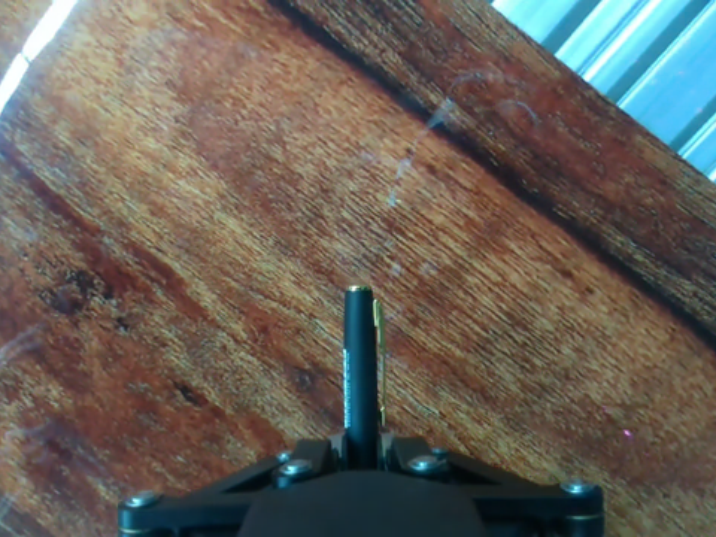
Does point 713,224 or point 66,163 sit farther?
point 66,163

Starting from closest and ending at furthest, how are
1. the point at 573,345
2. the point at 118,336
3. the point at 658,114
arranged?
1. the point at 658,114
2. the point at 573,345
3. the point at 118,336

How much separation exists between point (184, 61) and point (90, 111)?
60mm

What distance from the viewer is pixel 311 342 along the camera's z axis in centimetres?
38.0

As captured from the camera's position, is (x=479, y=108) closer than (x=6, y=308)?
Yes

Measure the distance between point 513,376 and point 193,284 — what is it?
7.30 inches

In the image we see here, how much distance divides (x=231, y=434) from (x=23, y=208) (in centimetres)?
17.6

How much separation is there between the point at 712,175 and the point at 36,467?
0.423m

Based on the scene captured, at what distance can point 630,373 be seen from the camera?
0.355 metres

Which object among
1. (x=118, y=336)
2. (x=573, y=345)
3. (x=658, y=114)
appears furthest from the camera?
(x=118, y=336)

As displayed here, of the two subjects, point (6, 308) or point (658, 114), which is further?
point (6, 308)

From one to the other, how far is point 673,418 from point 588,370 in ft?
0.169

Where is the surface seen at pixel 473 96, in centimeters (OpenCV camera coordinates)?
(5.8, -8.6, 33.3)

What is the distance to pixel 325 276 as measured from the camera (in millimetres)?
368

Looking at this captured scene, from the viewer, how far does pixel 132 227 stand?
37.9cm

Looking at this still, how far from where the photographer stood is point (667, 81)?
0.320m

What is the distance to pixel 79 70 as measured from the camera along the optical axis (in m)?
0.362

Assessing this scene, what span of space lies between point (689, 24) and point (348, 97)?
165 millimetres

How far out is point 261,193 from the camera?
1.188 feet

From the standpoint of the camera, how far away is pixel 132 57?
356mm

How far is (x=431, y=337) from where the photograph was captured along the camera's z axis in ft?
1.208

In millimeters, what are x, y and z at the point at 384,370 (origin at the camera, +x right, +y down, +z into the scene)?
(15, 57, 377)

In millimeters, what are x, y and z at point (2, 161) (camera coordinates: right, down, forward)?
(-198, -59, 382)
